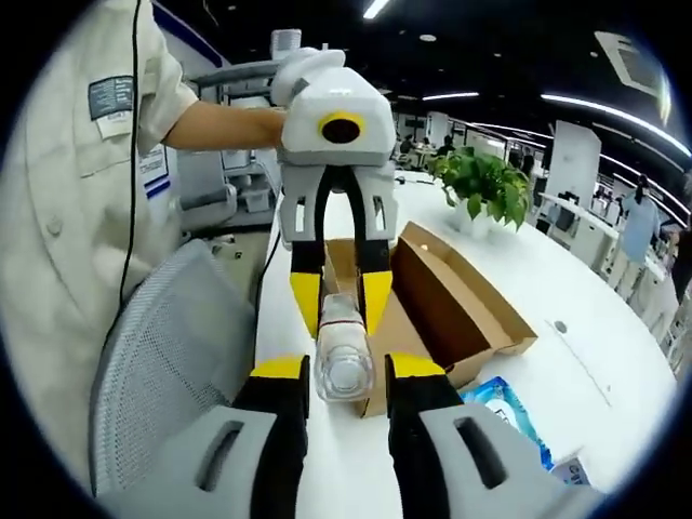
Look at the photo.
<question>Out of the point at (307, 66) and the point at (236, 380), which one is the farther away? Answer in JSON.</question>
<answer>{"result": "point at (236, 380)"}</answer>
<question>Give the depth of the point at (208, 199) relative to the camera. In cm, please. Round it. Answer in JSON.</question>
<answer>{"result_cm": 180}</answer>
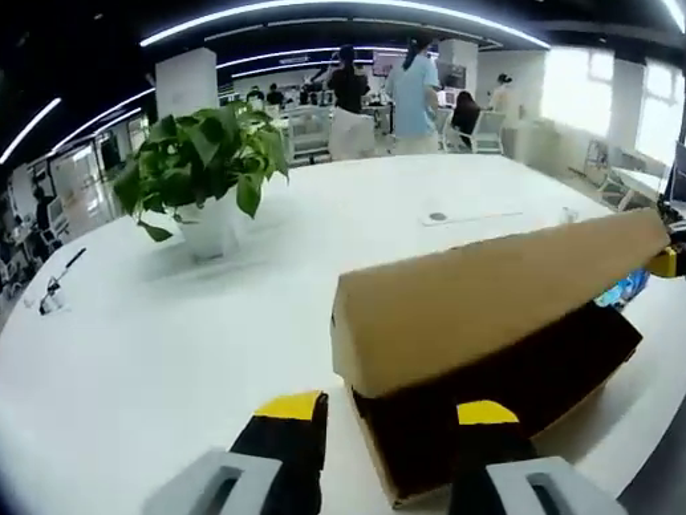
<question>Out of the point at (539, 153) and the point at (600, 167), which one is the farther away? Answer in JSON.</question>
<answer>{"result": "point at (539, 153)"}</answer>
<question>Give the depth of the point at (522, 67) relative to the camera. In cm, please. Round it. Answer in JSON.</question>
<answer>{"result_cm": 360}</answer>
